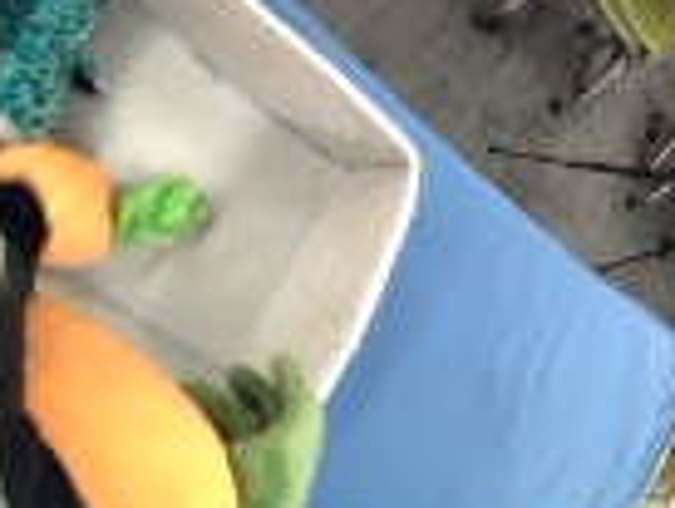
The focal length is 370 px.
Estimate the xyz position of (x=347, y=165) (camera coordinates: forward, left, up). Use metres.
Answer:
(0.327, -0.007, 0.077)

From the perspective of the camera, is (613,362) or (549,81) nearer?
(613,362)

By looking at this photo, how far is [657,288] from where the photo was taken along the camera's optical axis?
135.6 cm

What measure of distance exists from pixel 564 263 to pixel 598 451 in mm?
337

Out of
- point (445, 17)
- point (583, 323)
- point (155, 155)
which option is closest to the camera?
point (155, 155)

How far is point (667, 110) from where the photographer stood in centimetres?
120.4

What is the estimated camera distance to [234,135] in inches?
12.35

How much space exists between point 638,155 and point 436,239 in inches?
57.28

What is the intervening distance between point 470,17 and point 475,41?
88 mm

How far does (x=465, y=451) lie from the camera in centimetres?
41.9

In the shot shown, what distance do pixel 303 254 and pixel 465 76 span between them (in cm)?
94.4

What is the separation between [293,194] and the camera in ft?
1.079

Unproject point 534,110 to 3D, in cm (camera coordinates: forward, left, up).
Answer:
(106.4, -65.2, 46.9)

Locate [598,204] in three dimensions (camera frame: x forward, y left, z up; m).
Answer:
(1.179, -0.978, 0.145)

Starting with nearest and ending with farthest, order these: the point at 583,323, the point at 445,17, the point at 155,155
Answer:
the point at 155,155
the point at 583,323
the point at 445,17

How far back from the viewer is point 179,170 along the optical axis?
1.016 ft

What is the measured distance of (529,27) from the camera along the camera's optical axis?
101.9 centimetres

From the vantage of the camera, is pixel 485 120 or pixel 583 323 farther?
pixel 485 120

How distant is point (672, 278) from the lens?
4.492 feet

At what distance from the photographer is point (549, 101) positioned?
1.071 meters

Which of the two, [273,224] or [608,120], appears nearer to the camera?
[273,224]

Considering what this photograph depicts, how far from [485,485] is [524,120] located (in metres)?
1.062

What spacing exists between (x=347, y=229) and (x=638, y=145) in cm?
158.7
